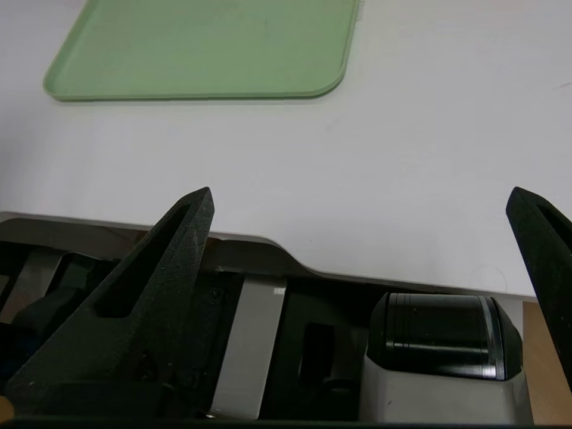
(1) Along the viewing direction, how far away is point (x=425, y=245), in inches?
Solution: 11.3 in
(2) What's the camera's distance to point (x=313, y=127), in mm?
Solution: 365 mm
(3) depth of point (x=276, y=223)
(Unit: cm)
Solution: 33.6 cm
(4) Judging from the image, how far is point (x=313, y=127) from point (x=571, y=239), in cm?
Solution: 29.4 cm
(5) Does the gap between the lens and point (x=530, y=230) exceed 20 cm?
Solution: nope
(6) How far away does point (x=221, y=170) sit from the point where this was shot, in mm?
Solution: 378 mm
